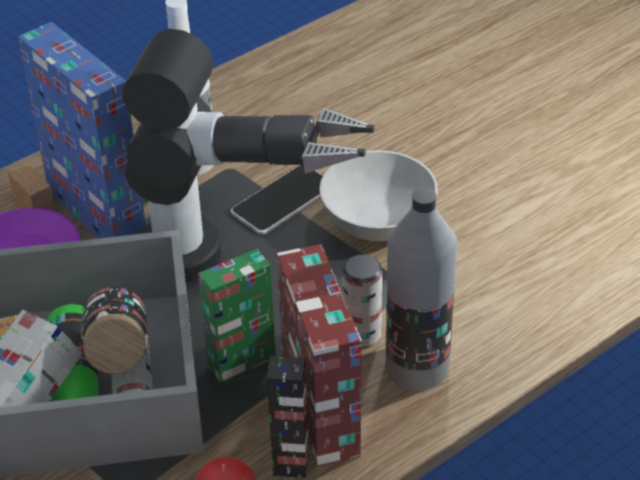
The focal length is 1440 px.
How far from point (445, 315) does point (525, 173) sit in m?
0.480

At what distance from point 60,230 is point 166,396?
0.478m

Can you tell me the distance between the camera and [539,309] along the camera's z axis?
205.0 centimetres

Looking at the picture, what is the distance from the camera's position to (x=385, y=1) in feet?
8.614

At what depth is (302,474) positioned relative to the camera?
1.834m

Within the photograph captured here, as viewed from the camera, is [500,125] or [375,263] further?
[500,125]

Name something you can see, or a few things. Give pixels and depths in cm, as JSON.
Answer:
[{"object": "phone", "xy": [279, 200], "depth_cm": 221.8}, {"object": "box", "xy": [238, 315], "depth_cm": 189.2}]

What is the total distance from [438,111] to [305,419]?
2.545ft

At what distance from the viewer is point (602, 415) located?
293.8 cm

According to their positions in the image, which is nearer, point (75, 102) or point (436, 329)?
point (436, 329)

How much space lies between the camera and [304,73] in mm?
2470

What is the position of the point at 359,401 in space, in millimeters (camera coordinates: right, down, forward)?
(49, 200, 1787)

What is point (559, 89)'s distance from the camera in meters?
2.424

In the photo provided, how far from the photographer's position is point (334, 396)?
176.8 centimetres

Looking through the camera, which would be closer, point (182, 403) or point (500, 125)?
point (182, 403)

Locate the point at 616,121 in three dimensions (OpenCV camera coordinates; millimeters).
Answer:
(485, -194, 2359)

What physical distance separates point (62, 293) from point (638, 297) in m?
0.821

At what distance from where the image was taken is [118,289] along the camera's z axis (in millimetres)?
1904
